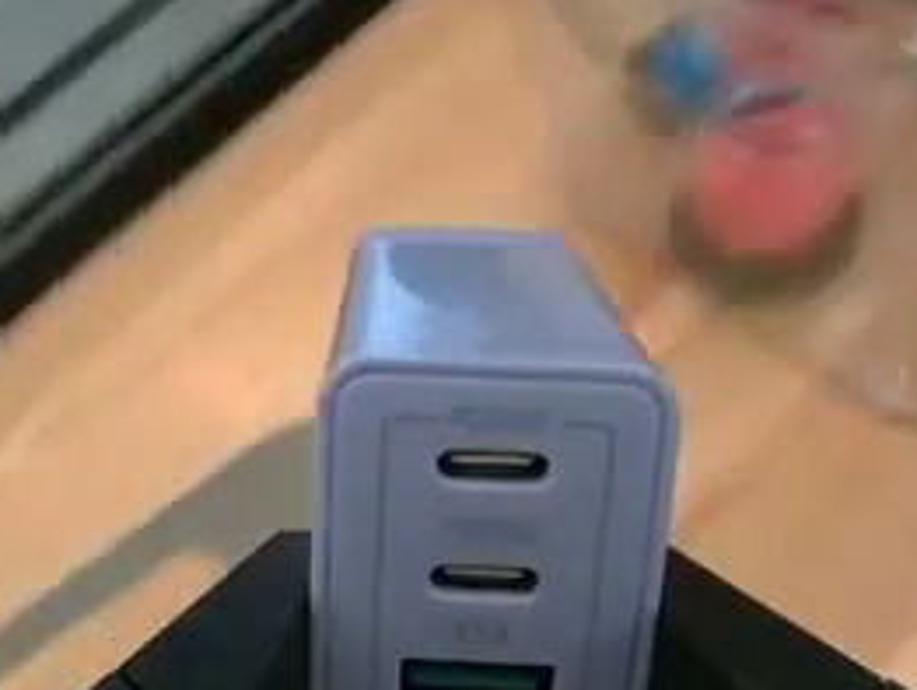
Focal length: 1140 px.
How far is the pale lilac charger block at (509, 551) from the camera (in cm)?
8.7
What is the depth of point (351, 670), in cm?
9.1
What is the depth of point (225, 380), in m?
0.308
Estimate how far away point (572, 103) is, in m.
0.278
